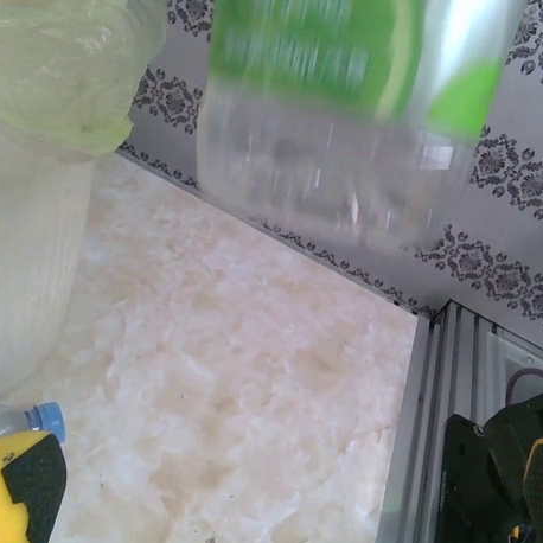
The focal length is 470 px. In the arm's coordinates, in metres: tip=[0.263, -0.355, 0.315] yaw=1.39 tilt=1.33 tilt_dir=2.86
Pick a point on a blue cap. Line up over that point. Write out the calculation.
Blue cap: at (44, 417)
Spot straight below the gripper: below the image
Gap right in the image ≈ -0.094 m
Gap up in the image ≈ 0.139 m
Image right, in the arm's axes = (cos(yaw), sin(yaw)) = (cos(1.39), sin(1.39)) = (0.180, 0.984)
Image up, in the arm's axes = (-sin(yaw), cos(yaw)) = (-0.984, 0.180)
Move = gap right × image right + gap up × image up = -0.094 × (0.180, 0.984) + 0.139 × (-0.984, 0.180) = (-0.154, -0.067) m
Target = tip + move = (0.263, -0.355) + (-0.154, -0.067) = (0.109, -0.422) m
Length of the move = √((-0.154)² + (-0.067)²) = 0.168 m
Already lined up (within 0.02 m)? 0.168 ≥ 0.02, so no
